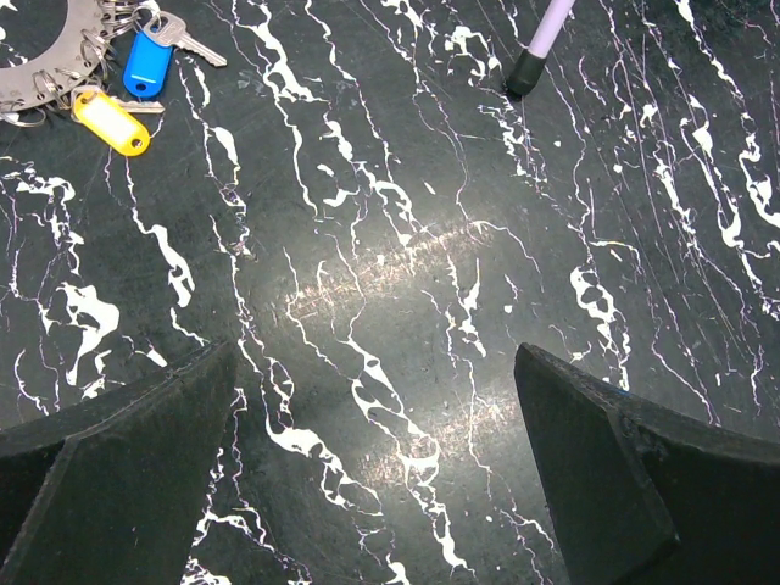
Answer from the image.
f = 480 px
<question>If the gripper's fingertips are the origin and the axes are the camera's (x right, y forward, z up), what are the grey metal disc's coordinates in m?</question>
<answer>[-0.196, 0.137, 0.165]</answer>
